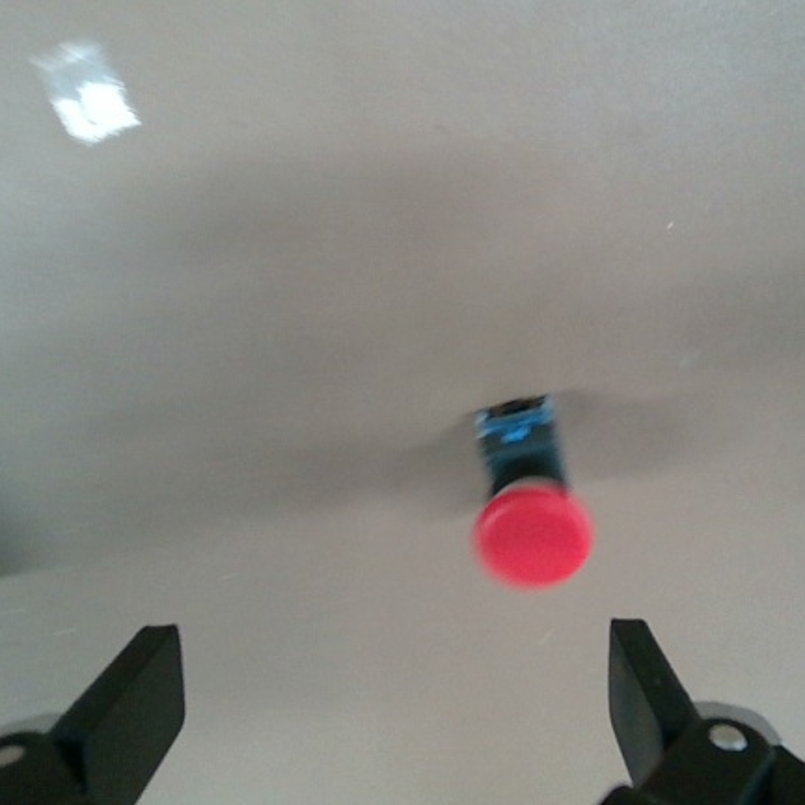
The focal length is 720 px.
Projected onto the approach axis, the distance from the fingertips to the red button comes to 2.8 inches.
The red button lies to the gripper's right.
